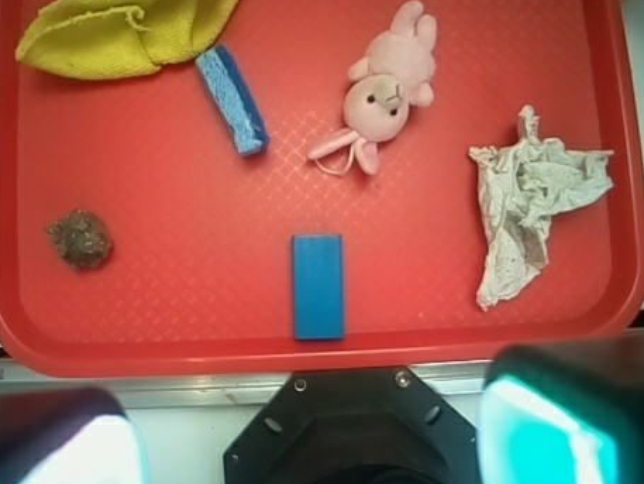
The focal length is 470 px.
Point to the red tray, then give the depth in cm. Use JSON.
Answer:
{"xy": [310, 343], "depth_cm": 27.1}

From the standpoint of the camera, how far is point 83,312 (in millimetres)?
275

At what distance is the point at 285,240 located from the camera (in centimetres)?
28.1

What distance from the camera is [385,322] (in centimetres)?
27.8

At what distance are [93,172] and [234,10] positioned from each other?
0.134 m

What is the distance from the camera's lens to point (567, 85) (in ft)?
0.954

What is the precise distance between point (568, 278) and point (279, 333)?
179 millimetres

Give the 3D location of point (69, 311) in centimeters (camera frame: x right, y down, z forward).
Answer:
(-15.3, 4.2, 27.5)

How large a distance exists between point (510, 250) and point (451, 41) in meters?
0.136

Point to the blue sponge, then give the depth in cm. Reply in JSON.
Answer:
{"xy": [231, 99], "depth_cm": 26.5}

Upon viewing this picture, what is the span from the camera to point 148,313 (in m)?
0.277

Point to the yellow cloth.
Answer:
(135, 11)

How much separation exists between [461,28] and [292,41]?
0.353 ft

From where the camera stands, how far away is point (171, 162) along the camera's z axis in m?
0.283

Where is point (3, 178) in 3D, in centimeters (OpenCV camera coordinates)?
(-19.4, -3.9, 27.2)

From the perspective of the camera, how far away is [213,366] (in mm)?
263

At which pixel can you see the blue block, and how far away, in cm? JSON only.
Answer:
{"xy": [316, 287], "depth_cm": 26.8}

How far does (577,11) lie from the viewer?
0.296 meters

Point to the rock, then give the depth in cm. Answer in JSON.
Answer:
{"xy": [79, 237], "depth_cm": 27.0}
